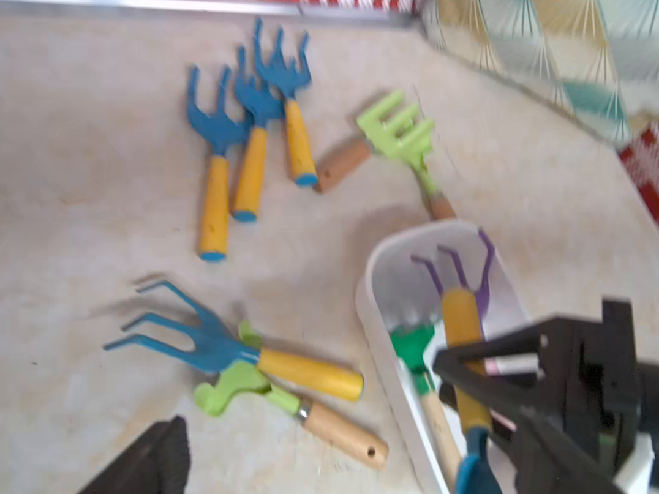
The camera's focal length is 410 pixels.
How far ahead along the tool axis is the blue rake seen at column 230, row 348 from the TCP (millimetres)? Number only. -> 201
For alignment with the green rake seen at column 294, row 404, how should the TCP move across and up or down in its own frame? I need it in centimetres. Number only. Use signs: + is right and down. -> [-4.7, 22.2]
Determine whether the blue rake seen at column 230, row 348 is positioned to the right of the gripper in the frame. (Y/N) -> N
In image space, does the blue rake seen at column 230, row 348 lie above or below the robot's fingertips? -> above
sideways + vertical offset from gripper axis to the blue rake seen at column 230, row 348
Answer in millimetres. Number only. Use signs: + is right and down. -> [-100, 170]
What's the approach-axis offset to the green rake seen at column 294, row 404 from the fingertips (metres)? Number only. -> 0.191
